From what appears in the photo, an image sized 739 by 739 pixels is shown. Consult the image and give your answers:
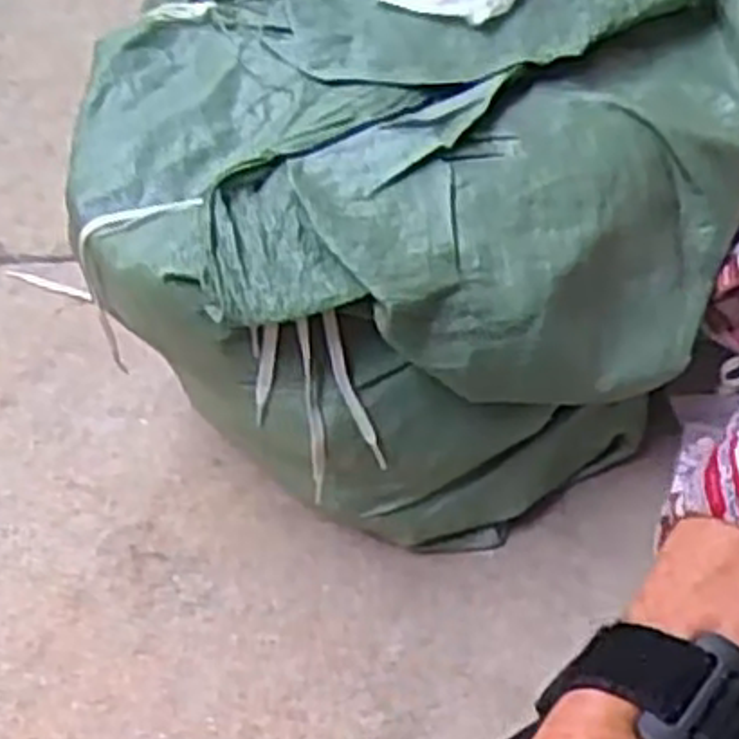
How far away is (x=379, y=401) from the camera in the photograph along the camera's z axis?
0.777m

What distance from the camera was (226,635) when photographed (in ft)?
2.850

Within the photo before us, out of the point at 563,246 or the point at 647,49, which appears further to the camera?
the point at 647,49

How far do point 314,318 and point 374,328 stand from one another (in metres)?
0.043

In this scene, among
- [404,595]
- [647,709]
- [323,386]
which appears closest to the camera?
[647,709]

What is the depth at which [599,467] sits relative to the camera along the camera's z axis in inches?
36.01

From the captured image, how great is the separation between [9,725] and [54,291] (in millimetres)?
457

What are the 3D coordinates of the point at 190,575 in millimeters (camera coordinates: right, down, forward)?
(-140, 161, 910)

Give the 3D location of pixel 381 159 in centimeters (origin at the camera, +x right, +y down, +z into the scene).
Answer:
(0.8, -14.5, 79.1)

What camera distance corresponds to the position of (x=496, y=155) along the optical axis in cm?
80.3

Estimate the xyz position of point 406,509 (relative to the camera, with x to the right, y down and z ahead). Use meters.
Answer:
(0.027, 0.102, 0.843)

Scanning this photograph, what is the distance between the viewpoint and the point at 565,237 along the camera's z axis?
2.532 feet

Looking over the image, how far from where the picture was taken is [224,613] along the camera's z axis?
34.75 inches

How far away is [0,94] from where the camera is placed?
1.400 meters

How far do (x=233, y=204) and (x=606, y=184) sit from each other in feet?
0.849

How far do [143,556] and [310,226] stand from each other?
13.28 inches

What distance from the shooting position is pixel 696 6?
93.0 cm

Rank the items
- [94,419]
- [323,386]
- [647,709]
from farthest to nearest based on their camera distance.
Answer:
[94,419] → [323,386] → [647,709]

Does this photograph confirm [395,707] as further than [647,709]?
Yes

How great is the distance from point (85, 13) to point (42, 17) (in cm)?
6.9

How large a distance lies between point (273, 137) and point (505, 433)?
274 millimetres

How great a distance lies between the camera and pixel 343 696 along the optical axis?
0.825 m

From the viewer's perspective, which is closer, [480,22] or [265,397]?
[265,397]
